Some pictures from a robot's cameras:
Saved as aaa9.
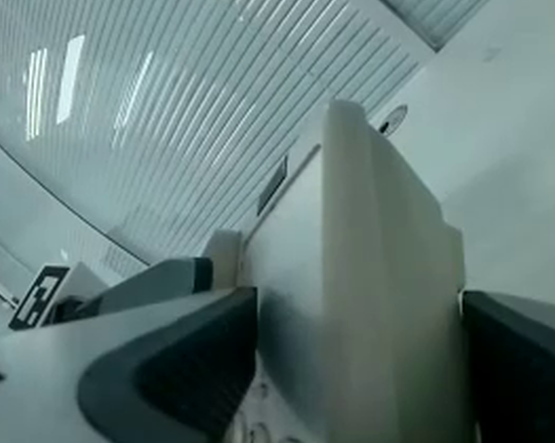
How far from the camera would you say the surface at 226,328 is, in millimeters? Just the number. 101
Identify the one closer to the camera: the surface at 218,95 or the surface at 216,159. surface at 218,95
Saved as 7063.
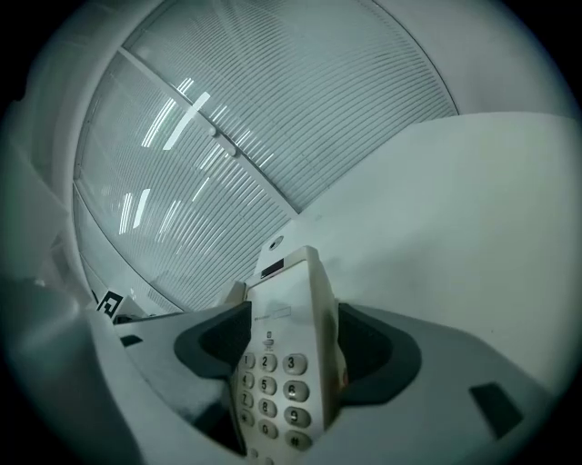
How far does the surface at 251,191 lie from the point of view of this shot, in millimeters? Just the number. 505
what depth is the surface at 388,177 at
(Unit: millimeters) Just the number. 266
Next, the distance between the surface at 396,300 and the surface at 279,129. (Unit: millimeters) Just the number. 551
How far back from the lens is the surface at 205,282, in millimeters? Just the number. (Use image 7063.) 689
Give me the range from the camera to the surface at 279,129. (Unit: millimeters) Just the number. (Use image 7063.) 418
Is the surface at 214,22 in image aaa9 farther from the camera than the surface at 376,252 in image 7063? yes
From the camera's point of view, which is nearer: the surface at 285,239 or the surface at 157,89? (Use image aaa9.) surface at 285,239
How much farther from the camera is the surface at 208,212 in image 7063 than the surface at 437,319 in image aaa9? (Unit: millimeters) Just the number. 439
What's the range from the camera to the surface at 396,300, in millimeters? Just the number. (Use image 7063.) 106
